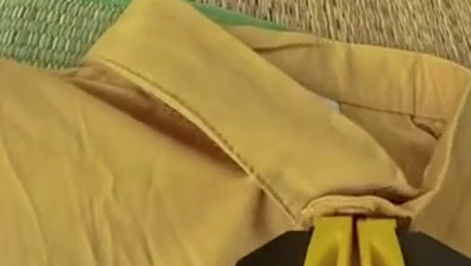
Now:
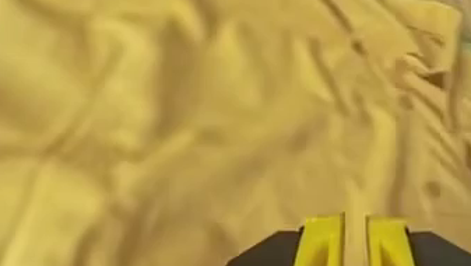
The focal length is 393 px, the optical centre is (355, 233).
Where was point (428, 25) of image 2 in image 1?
[404, 106]
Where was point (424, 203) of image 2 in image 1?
out of view
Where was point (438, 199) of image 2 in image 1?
out of view
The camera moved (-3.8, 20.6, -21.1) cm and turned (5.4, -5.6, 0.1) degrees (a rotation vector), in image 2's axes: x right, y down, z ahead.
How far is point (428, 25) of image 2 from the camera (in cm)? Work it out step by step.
Match in image 1: (404, 106)
Lens distortion: too large to triangulate
Estimated depth ≈ 45.8 cm
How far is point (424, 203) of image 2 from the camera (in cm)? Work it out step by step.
Match in image 1: out of view, so can't triangulate
Estimated depth ≈ 33.8 cm
